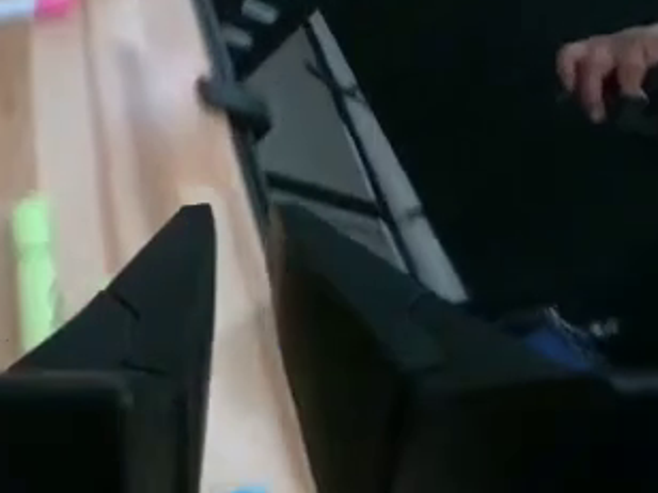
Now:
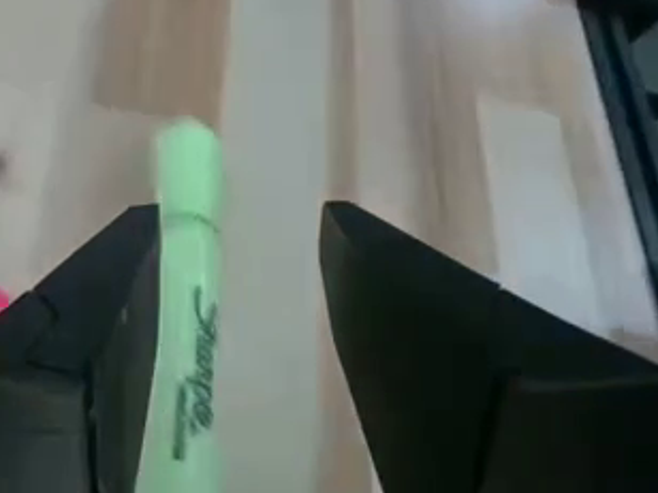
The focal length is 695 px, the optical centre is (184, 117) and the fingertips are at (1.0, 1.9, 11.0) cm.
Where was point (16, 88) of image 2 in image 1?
out of view
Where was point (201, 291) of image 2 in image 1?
[52, 292]
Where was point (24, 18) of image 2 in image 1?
out of view
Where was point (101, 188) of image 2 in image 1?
out of view
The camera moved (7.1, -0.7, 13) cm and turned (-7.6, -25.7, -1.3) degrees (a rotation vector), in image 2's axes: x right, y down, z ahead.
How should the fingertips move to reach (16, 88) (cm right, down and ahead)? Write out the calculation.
In image 1: out of view, so can't triangulate
Estimated depth ~ 18.6 cm
Right of the camera = (x - centre x) * depth / focal length = (16 - 184) * 18.6 / 695 = -4.5 cm
Down from the camera = (y - centre y) * depth / focal length = (88 - 117) * 18.6 / 695 = -0.8 cm
From the fingertips = (right, down, depth) - fingertips = (-4.5, -0.8, 18.6) - (1.0, 1.9, 11.0) = (-5.5, -2.7, 7.6) cm
Between the fingers? no
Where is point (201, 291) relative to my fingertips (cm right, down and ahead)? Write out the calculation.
In image 1: (52, 292)
Lens distortion: small
Without the rotation = (52, 292) rotated by (7.6, 25.7, 1.3) degrees = (366, 198)
Parallax in x = 366 - 201 = 165 px
Pixels from centre = 366 - 184 = 182 px
Depth = (focal length * move right - pixels from centre * move ahead) / parallax = (695 * 7.1 - 182 * 13) / 165 = (4934.5 - 2366) / 165 = 2568.5 / 165 = 15.6 cm
Right of the camera = (x - centre x) * depth / focal length = (201 - 184) * 15.6 / 695 = 0.4 cm
Down from the camera = (y - centre y) * depth / focal length = (291 - 117) * 15.6 / 695 = 3.9 cm
From the fingertips = (right, down, depth) - fingertips = (0.4, 3.9, 15.6) - (1.0, 1.9, 11.0) = (-0.6, 2.0, 4.6) cm
Between the fingers? no
